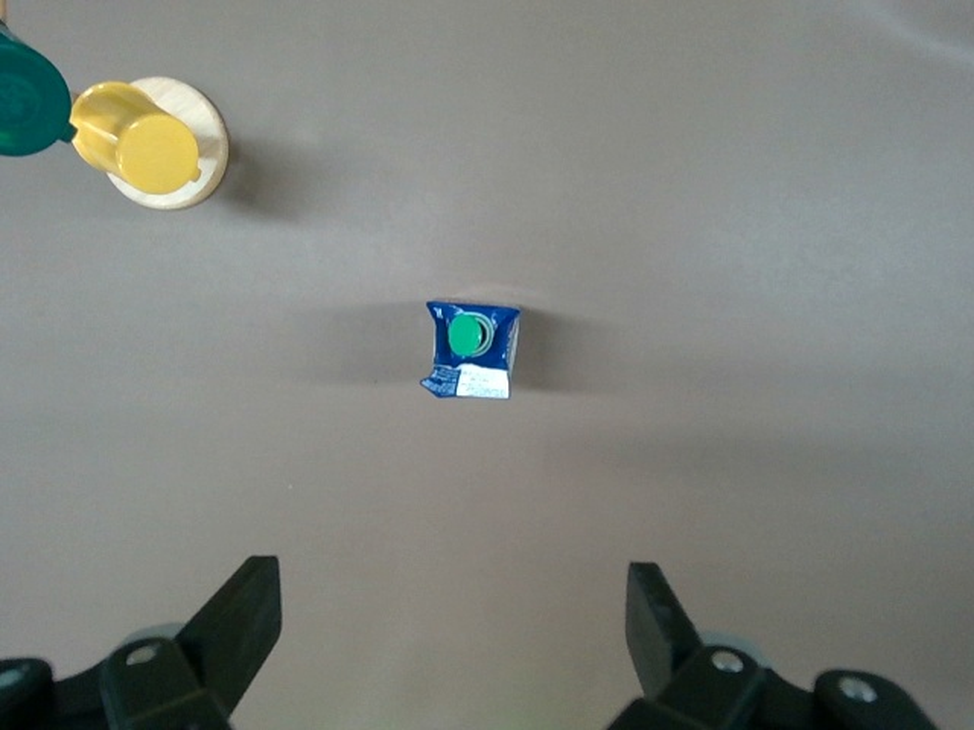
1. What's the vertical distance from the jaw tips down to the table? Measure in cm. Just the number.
47.9
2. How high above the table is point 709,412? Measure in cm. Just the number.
0.0
